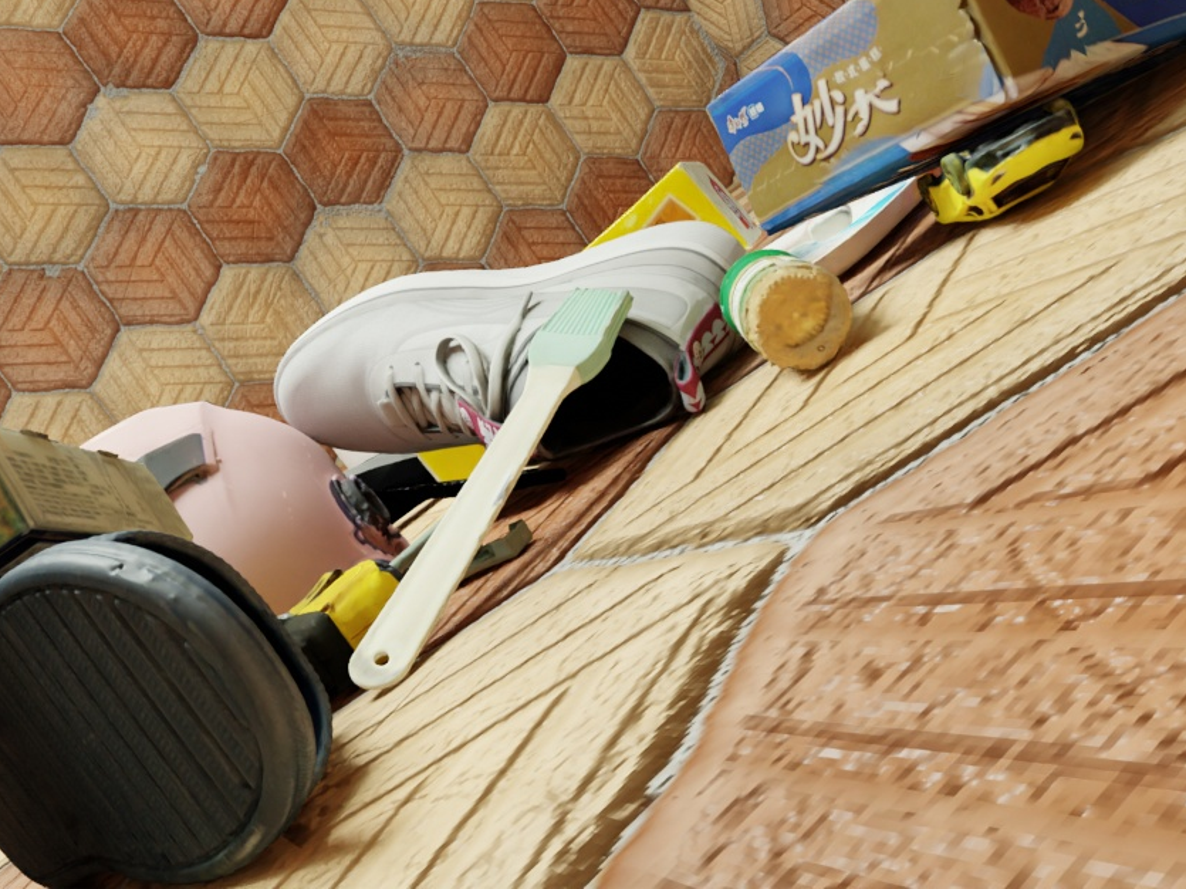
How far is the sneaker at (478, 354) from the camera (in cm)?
63.4
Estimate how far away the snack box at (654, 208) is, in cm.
78.2
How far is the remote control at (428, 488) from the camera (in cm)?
65.4
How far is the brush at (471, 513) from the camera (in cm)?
50.5
